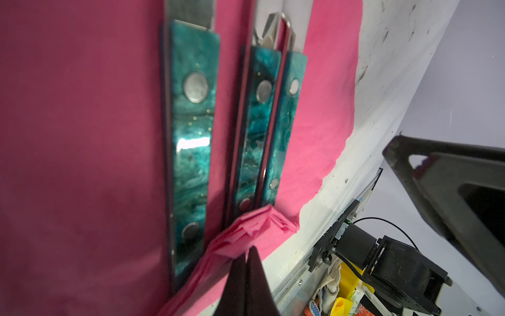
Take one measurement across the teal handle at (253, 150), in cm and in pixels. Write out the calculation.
True span ~ 6.2 cm
Edge pixels: (246, 211), (266, 48)
Apparent span = sqrt((266 - 246)**2 + (211 - 48)**2) = 164 px
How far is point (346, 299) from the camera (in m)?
0.60
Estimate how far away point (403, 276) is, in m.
0.28
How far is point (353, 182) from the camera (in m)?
0.31
